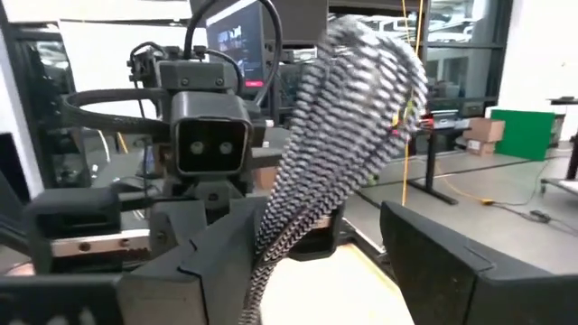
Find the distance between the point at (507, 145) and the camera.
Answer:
About 437 centimeters from the camera.
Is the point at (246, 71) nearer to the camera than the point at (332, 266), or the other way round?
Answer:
Closer: the point at (332, 266)
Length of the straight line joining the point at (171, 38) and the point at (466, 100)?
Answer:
About 436 centimeters.
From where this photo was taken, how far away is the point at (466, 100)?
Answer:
The depth is 466 centimeters.
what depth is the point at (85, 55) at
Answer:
234 centimeters.
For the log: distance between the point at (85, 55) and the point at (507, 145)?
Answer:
About 531 centimeters apart.
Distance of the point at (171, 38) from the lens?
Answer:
About 260 centimeters.
